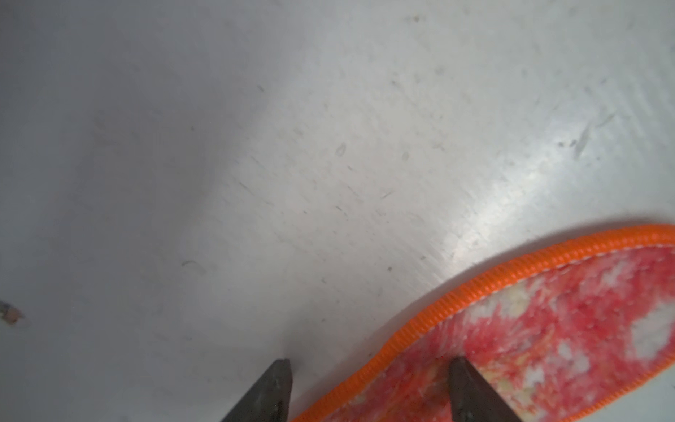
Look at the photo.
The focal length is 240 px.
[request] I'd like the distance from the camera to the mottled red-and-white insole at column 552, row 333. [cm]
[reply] The depth is 8.4 centimetres.
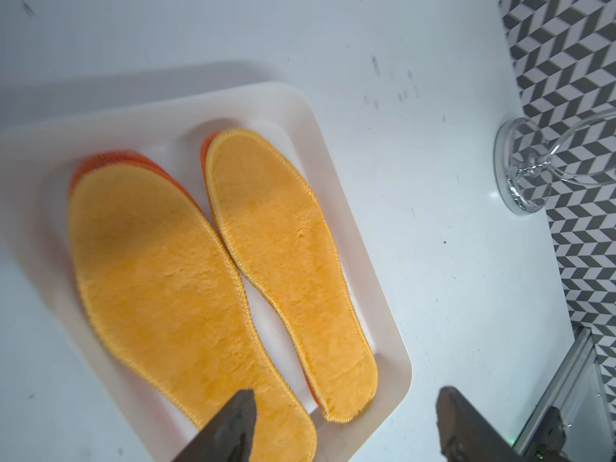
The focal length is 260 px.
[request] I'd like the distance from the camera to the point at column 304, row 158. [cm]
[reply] The depth is 24.7 centimetres.
